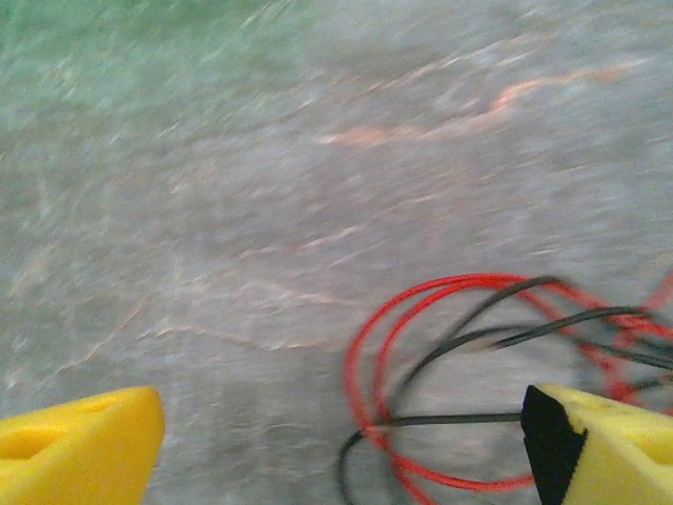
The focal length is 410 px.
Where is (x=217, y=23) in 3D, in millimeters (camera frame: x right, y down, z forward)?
(-62, -124, 222)

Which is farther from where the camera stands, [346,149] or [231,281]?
[346,149]

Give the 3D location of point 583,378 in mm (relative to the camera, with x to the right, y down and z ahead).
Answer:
(108, 54, 176)

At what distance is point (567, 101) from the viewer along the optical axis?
21.6cm

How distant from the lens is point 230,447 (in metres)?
0.164

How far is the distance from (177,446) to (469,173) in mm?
178

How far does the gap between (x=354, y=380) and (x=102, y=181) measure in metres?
0.148

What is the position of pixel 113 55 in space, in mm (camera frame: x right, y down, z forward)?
(-114, -104, 214)

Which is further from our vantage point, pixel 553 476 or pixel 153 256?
pixel 153 256

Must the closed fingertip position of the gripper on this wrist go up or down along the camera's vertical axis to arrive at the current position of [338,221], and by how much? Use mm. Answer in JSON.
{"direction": "up", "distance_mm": 50}

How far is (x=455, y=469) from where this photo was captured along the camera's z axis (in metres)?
0.165

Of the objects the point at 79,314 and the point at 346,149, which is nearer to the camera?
the point at 79,314

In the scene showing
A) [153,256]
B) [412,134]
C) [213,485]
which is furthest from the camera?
[412,134]

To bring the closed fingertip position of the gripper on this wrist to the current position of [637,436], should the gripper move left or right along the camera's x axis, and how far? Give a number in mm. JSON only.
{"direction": "right", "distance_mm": 49}

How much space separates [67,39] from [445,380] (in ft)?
0.834

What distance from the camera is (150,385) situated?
0.558 feet

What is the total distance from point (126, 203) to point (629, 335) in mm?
235

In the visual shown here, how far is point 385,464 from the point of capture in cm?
16.4

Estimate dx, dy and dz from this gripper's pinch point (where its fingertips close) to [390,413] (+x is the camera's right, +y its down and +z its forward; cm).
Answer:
(2.3, 3.1, 7.6)

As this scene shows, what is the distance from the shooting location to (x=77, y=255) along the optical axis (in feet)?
0.604

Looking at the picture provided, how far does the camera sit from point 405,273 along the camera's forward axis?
0.613 ft

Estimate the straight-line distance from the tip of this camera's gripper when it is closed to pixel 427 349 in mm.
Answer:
93

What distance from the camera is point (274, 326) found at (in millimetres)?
178

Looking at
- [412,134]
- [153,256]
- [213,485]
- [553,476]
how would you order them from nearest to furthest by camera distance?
1. [553,476]
2. [213,485]
3. [153,256]
4. [412,134]

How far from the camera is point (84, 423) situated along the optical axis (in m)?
0.073

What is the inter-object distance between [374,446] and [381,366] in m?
0.031

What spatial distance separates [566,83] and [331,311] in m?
0.175
